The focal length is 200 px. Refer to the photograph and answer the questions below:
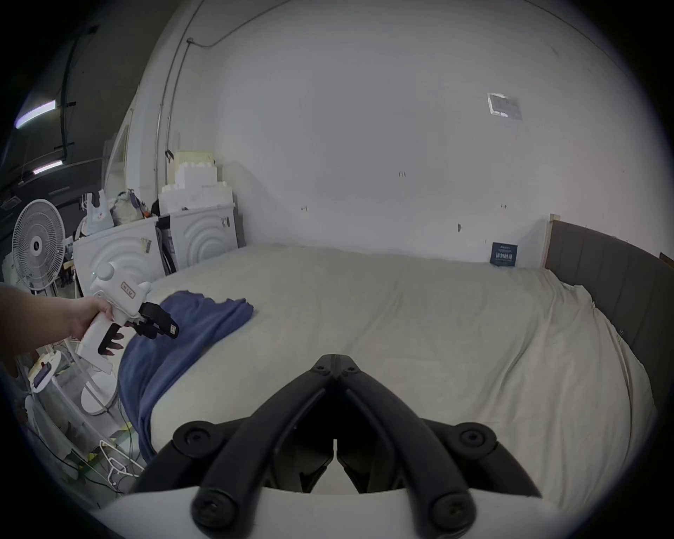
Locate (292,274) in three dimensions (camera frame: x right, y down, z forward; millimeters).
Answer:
(-179, 21, 793)

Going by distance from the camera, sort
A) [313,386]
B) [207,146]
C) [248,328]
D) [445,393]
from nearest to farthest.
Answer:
[313,386]
[445,393]
[248,328]
[207,146]

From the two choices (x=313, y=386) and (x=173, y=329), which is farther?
(x=173, y=329)

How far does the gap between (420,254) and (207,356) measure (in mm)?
1110

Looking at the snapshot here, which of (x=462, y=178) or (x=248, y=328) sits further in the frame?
(x=462, y=178)

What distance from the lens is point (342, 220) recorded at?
122.1cm

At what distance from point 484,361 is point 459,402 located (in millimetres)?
123

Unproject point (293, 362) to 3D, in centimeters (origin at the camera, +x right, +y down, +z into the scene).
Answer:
(-8.6, 18.1, 35.7)

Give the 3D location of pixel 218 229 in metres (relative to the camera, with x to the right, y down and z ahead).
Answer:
(-0.863, -0.295, 1.273)

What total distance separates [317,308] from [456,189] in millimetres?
968

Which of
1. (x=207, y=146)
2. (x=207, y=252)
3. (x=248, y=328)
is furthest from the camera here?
(x=207, y=146)

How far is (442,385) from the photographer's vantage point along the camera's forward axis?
11.00 inches

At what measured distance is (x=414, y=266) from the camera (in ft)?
2.852

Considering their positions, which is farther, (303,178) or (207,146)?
(207,146)

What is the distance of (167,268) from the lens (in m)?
0.957

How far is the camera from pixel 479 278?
0.701 metres

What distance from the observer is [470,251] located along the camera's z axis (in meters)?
0.979

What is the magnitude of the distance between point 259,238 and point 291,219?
36.8cm

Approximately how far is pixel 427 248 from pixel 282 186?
105.1 cm

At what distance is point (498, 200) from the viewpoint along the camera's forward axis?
82.5 centimetres

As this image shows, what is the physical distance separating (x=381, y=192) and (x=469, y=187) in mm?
508

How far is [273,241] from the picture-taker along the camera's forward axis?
1.477 metres

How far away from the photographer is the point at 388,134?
0.946m
